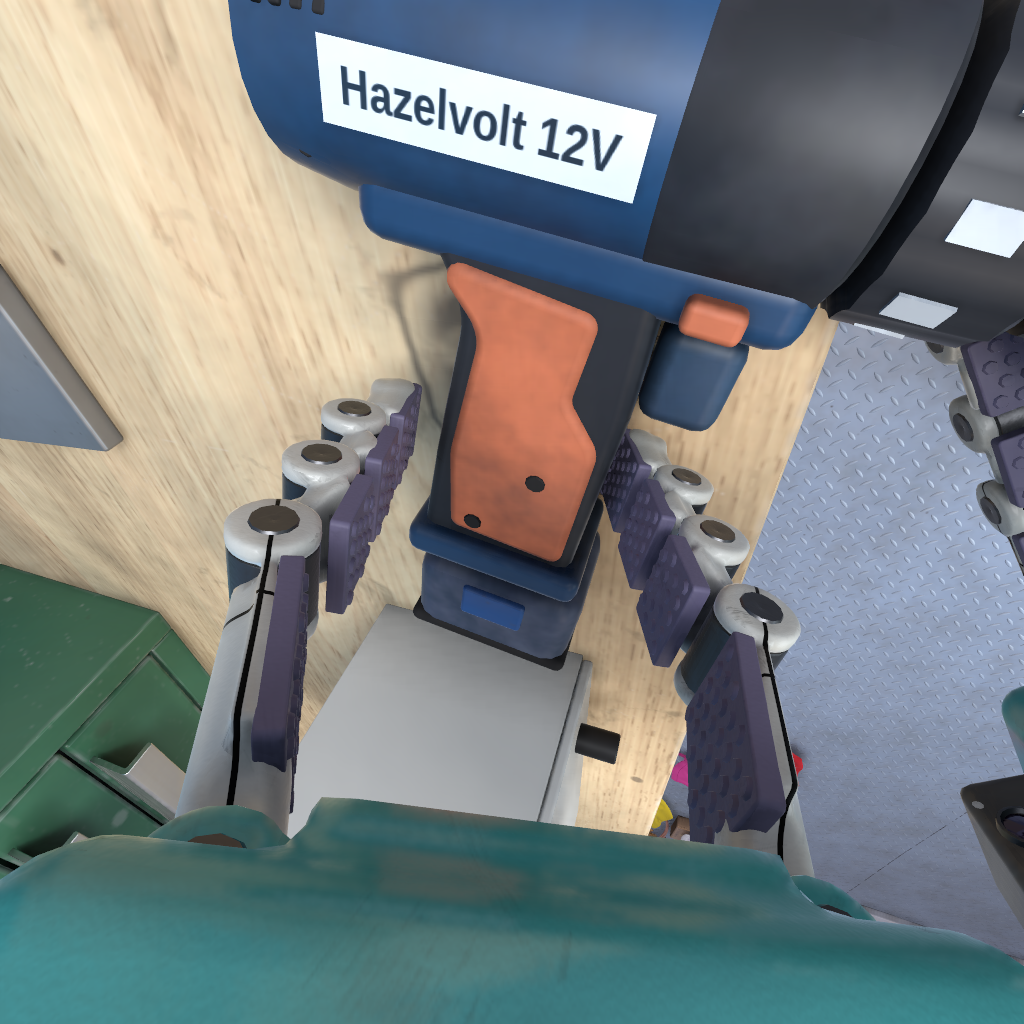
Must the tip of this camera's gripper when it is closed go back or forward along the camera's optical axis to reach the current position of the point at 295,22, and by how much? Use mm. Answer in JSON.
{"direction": "back", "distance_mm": 61}

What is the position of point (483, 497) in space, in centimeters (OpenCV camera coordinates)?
(-0.8, -0.4, 15.8)

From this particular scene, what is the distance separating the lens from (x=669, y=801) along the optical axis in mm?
2445

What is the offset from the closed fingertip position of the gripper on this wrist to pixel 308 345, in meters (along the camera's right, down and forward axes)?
(-0.074, -0.048, 0.048)

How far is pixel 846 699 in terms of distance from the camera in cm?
160.3

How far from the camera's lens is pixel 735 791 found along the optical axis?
0.244 ft

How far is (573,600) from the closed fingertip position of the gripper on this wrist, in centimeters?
5.5

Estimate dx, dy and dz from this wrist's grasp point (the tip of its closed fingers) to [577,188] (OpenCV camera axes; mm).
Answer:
(10, -41, -59)

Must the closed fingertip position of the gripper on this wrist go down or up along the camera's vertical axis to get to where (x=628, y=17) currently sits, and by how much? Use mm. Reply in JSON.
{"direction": "up", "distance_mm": 58}

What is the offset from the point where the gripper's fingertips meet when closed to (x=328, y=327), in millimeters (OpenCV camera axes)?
(-64, -52, 40)

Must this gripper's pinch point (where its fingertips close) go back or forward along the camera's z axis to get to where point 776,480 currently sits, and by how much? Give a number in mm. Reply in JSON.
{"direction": "forward", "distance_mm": 23}

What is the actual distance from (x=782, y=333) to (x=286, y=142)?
0.337 feet

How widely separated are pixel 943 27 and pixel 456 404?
105 millimetres

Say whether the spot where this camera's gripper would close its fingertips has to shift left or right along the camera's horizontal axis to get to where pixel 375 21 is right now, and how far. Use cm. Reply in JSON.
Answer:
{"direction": "left", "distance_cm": 2.2}

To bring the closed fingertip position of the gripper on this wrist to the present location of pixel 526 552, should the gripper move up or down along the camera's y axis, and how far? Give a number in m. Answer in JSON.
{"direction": "down", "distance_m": 0.025}

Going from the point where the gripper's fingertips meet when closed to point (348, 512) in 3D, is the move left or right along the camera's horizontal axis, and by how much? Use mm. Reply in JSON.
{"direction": "left", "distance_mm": 30}

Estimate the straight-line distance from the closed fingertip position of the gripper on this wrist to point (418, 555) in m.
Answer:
0.125

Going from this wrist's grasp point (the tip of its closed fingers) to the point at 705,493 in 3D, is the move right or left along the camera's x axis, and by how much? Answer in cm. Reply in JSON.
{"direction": "right", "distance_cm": 4.7}

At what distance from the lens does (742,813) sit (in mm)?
70

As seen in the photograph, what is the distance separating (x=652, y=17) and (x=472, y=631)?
0.172 meters
